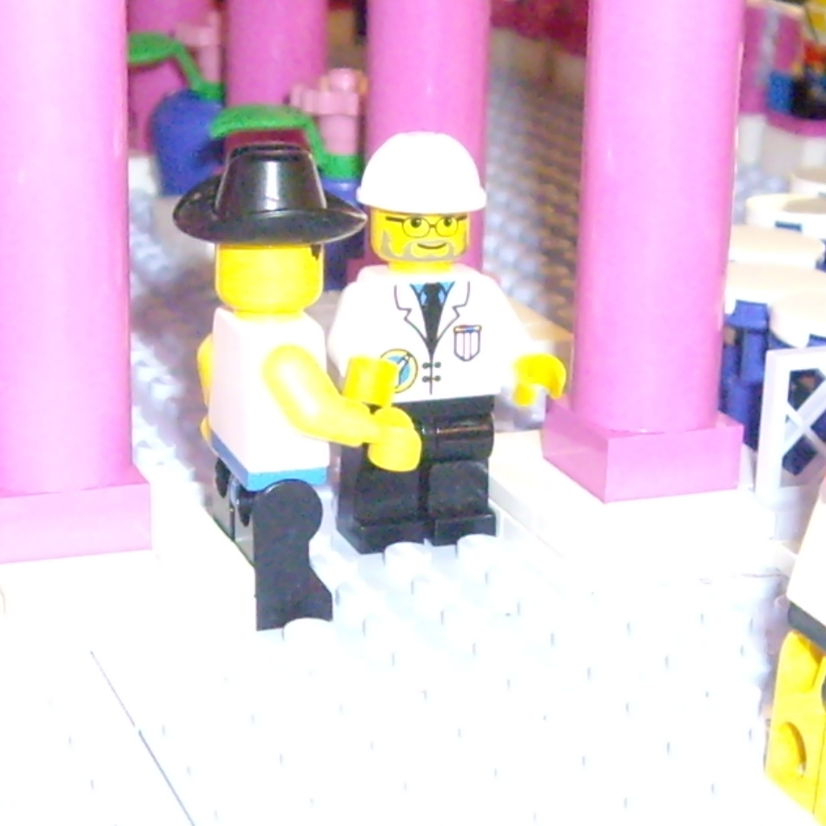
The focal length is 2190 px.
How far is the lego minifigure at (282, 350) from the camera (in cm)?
21.3
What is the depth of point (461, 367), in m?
0.217
